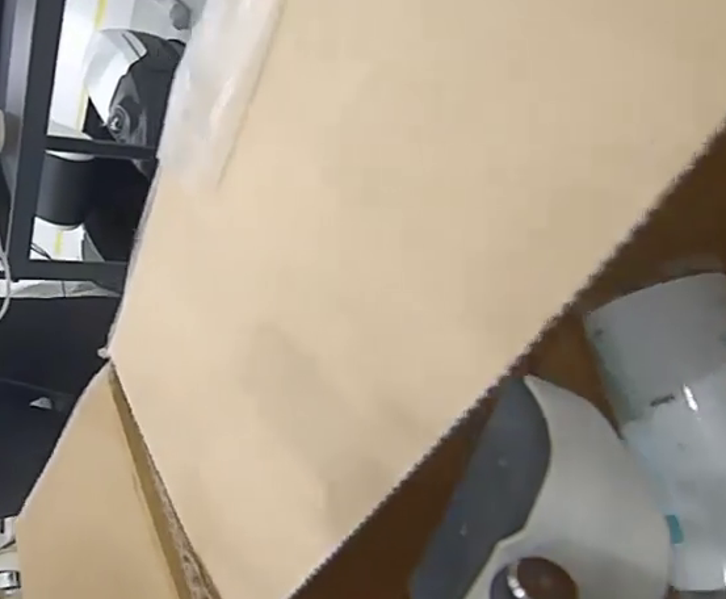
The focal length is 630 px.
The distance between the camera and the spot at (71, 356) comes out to 80.4 cm.
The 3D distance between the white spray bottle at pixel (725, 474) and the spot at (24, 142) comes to 60.4 cm.
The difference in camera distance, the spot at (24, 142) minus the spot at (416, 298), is 46.1 cm.
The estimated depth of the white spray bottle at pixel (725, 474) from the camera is 18.8 cm.
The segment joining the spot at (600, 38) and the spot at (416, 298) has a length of 4.5 cm.
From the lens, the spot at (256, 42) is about 14.2 cm away.
